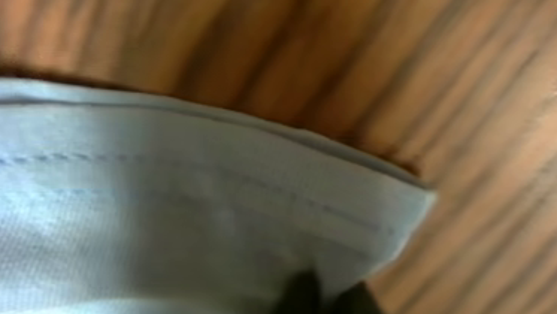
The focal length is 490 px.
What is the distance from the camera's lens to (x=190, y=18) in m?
0.076

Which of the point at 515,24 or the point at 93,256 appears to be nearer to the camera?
the point at 515,24

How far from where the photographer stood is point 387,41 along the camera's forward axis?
73 mm

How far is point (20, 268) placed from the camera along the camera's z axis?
9.7 cm

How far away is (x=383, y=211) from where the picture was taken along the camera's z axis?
8.6 centimetres

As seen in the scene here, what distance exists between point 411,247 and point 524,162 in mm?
26

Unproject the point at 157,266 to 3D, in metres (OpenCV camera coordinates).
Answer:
(-0.022, 0.021, 0.096)

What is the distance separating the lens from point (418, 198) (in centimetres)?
8.4

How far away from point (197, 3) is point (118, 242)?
0.155 feet

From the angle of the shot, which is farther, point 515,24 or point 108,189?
point 108,189

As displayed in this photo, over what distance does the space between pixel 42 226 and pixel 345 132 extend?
0.190 ft

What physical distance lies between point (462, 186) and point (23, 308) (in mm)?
87

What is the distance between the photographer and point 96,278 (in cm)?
9.7

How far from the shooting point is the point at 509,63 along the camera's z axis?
7.2cm

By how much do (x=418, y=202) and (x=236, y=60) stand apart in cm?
4.0

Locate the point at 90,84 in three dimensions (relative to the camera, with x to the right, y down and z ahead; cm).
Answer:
(-3.1, -1.2, 8.3)

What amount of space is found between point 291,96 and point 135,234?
4.0 centimetres

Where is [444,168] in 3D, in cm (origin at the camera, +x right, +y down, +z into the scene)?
(2.9, 0.2, 8.2)

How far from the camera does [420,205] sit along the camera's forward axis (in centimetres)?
8.5

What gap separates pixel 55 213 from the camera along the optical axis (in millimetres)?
92
